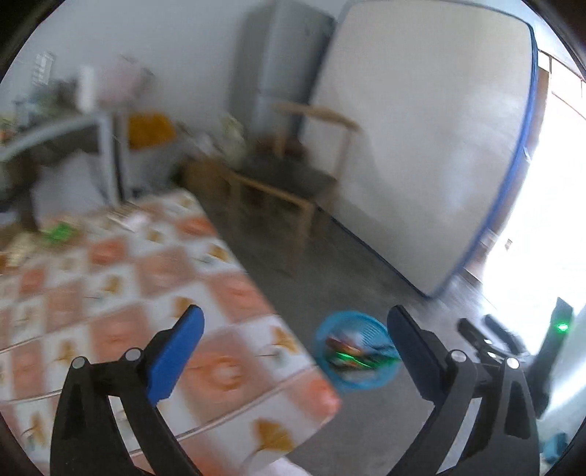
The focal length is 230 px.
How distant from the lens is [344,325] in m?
0.666

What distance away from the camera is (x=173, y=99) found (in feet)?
4.787

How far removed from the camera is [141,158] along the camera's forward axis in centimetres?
123.0

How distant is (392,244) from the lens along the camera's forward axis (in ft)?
3.929

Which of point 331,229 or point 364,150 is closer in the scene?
point 364,150

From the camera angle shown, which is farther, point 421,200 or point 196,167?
point 196,167

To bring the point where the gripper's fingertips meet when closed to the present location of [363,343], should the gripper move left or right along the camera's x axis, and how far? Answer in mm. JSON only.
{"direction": "right", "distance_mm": 220}

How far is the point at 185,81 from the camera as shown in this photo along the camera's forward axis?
1.422 metres

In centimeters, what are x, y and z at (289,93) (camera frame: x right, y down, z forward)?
(-2.6, -120.3, 148.9)

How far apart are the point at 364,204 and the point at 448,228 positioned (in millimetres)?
529

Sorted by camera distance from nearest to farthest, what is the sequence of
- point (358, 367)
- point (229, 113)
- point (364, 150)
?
point (358, 367), point (364, 150), point (229, 113)

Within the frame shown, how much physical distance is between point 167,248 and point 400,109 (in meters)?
1.269

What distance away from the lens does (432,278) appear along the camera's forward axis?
1.032m

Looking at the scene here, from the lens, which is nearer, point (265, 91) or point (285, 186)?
point (285, 186)

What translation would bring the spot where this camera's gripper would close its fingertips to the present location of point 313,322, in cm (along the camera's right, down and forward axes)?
(8.2, 27.1, 72.7)

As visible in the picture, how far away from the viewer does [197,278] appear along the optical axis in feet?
1.035

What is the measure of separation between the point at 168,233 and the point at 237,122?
4.903 feet

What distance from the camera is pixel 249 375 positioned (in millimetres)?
216

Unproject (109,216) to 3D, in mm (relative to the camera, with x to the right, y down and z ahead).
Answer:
(-417, -67, 385)

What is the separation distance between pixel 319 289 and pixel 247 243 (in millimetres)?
452

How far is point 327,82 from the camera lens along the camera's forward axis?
4.267ft

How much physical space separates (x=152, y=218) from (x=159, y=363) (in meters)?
0.442

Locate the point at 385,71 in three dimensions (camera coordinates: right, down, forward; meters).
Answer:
(0.550, -1.034, 0.954)

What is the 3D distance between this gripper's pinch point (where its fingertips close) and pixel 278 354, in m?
0.158

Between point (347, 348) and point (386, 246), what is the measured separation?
0.867 metres

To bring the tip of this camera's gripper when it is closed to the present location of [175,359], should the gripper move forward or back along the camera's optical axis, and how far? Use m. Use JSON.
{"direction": "back", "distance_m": 0.056}

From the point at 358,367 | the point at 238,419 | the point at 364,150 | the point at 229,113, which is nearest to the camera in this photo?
the point at 238,419
